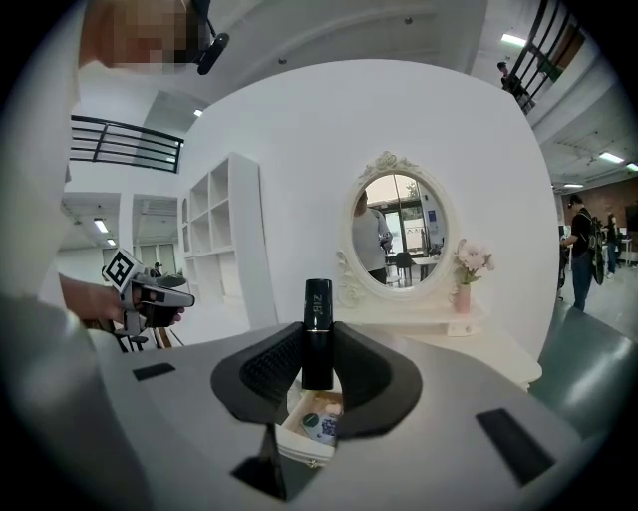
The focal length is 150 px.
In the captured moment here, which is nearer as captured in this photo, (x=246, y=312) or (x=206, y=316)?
(x=246, y=312)

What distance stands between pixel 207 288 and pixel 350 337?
1.58 meters

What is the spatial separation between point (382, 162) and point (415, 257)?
0.47m

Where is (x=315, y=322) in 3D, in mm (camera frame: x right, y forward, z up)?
(-3, 103, -50)

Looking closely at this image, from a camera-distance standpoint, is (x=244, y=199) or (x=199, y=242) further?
(x=199, y=242)

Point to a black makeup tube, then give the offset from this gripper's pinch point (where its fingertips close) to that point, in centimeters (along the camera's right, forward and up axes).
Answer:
(317, 298), offset (0.5, 0.3, 1.9)

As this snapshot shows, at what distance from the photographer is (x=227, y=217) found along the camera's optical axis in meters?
1.03

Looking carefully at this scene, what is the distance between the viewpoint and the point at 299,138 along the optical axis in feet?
2.67

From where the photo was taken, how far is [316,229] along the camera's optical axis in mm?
837

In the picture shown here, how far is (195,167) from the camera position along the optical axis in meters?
1.47

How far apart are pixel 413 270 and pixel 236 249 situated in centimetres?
94.0

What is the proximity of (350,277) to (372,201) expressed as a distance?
0.39 m

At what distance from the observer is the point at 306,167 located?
0.82m

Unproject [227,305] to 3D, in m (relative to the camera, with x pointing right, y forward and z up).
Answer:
(-0.856, 1.241, -0.495)

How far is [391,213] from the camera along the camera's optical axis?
663 mm

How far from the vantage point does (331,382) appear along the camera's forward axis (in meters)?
0.09

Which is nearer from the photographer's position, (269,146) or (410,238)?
(410,238)

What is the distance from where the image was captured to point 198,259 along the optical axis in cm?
115.6
